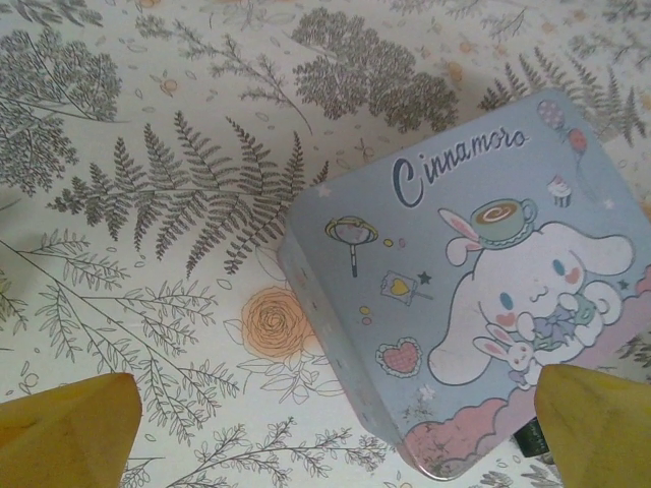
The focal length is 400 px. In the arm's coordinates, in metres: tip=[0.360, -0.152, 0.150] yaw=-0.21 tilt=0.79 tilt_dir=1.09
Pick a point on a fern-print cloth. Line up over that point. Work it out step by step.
Fern-print cloth: at (168, 124)
Spot straight below the gripper: (273, 377)
Offset right in the image ≈ -0.068 m
Offset up in the image ≈ 0.147 m
Image right, in the arm's axes = (cos(yaw), sin(yaw)) = (cos(-0.21), sin(-0.21)) = (0.978, -0.208)
Image up, in the arm's axes = (-sin(yaw), cos(yaw)) = (0.208, 0.978)
Move = offset right × image right + offset up × image up = -0.068 × (0.978, -0.208) + 0.147 × (0.208, 0.978) = (-0.036, 0.158) m
Target = tip + move = (0.360, -0.152) + (-0.036, 0.158) = (0.324, 0.006) m
Distance to move = √((-0.036)² + 0.158²) = 0.162 m
Lined up before the move (within 0.02 m)? 0.162 ≥ 0.02, so no
